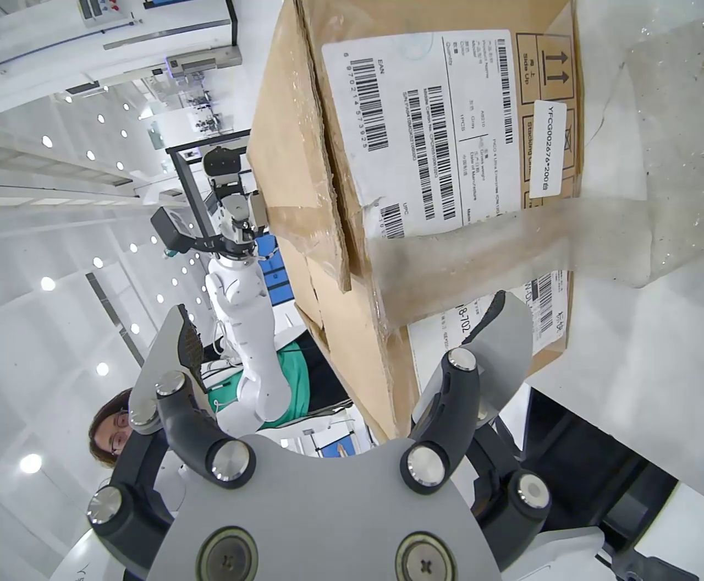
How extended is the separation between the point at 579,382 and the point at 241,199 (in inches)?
18.28

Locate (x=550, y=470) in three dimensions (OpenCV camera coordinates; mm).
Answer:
(485, 426, 549)

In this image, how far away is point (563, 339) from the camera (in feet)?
0.662

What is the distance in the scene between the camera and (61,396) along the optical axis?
3245 millimetres

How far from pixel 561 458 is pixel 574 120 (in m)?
0.710

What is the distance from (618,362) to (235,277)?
508mm

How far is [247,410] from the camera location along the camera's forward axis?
621mm

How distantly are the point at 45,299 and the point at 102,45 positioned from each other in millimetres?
3284

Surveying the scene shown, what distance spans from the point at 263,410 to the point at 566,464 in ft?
2.247

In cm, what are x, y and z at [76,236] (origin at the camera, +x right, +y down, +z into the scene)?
(-425.9, -74.8, 419.0)

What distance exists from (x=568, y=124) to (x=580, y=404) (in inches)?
8.44

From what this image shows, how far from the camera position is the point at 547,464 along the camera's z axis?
1.837 feet

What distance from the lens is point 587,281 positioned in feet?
0.572

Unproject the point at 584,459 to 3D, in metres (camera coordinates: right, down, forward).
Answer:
(0.510, 0.363, 0.487)

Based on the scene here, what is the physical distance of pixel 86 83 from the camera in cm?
293.6

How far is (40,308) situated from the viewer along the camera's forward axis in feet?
10.899

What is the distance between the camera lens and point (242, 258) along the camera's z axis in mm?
466

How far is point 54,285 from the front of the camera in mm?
3585
